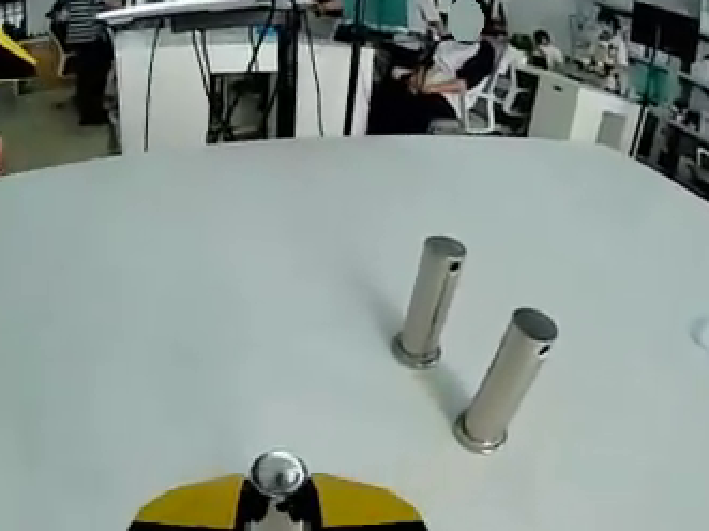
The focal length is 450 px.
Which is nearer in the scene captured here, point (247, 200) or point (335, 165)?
point (247, 200)

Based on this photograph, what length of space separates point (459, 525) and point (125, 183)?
0.37m

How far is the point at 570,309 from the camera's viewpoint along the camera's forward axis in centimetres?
29.4

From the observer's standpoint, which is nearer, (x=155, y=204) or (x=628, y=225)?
(x=155, y=204)

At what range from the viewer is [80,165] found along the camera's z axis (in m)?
0.39

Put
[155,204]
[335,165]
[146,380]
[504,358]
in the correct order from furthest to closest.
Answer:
1. [335,165]
2. [155,204]
3. [146,380]
4. [504,358]

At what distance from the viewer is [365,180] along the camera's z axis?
0.43 metres

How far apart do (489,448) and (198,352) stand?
14.5 cm

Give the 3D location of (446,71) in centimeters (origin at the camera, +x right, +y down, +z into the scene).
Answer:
(54.6, -104.9, 231.2)

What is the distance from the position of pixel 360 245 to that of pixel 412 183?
0.15 meters

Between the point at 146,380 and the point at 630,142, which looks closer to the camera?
the point at 146,380

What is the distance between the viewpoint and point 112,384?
0.18m

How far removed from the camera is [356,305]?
261mm

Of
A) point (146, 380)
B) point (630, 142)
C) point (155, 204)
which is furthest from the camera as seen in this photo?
point (630, 142)

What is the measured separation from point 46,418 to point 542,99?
3.65 metres

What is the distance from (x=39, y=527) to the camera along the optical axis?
11.2 cm

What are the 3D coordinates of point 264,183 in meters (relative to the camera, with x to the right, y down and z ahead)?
(-0.079, -0.075, 0.399)

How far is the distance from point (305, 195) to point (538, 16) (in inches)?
226.16

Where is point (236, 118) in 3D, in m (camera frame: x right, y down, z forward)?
(-0.681, -0.894, 2.575)

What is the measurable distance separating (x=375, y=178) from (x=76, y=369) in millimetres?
330

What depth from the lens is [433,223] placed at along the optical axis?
0.37m

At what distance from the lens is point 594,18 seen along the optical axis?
13.957 ft

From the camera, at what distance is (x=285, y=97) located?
2.505ft
